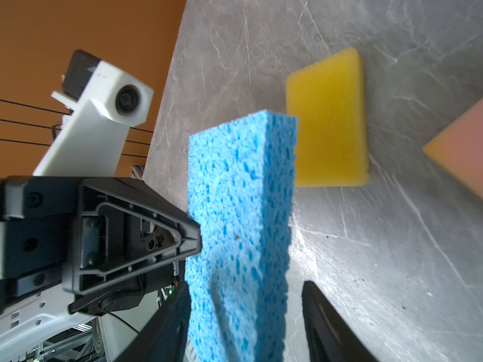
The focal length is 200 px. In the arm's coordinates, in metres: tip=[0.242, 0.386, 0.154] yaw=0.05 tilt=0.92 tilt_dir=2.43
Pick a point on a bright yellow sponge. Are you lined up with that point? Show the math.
Bright yellow sponge: pixel (325, 88)
Where the gripper would land if lowered vertically: (243, 291)
Offset right in the image ≈ 0.001 m
Offset up in the image ≈ 0.135 m
Image right, in the arm's axes = (cos(yaw), sin(yaw)) = (cos(0.05), sin(0.05)) = (0.999, 0.050)
Image up, in the arm's axes = (-sin(yaw), cos(yaw)) = (-0.050, 0.999)
Move = offset right × image right + offset up × image up = 0.001 × (0.999, 0.050) + 0.135 × (-0.050, 0.999) = (-0.006, 0.135) m
Goal = tip + move = (0.242, 0.386) + (-0.006, 0.135) = (0.236, 0.521) m
Distance to move = √((-0.006)² + 0.135²) = 0.135 m
Lined up (within 0.02 m)? 0.135 ≥ 0.02, so no
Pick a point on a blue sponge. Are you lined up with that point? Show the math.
Blue sponge: pixel (241, 159)
Where the gripper would land if lowered vertically: (243, 291)
Offset right in the image ≈ 0.005 m
Offset up in the image ≈ 0.057 m
Image right, in the arm's axes = (cos(yaw), sin(yaw)) = (cos(0.05), sin(0.05)) = (0.999, 0.050)
Image up, in the arm's axes = (-sin(yaw), cos(yaw)) = (-0.050, 0.999)
Move = offset right × image right + offset up × image up = 0.005 × (0.999, 0.050) + 0.057 × (-0.050, 0.999) = (0.002, 0.057) m
Goal = tip + move = (0.242, 0.386) + (0.002, 0.057) = (0.244, 0.443) m
Distance to move = √(0.002² + 0.057²) = 0.057 m
Lined up (within 0.02 m)? 0.057 ≥ 0.02, so no
